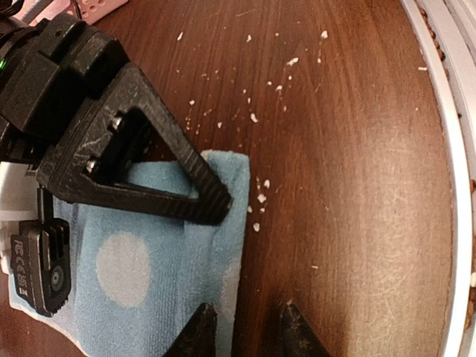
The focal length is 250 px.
[request] If the end effector travels 70 mm straight along where it's pointed, does it stop short of the blue towel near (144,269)? Write 1 for yes and 0 for no.
[reply] 0
[request] Please say if the blue towel is on the left or right of the tool.
[reply] left
